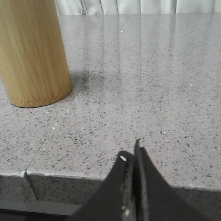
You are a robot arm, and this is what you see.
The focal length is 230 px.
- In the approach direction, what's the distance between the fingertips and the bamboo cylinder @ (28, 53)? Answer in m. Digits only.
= 0.145
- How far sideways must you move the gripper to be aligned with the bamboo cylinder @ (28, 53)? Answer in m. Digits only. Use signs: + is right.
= -0.109
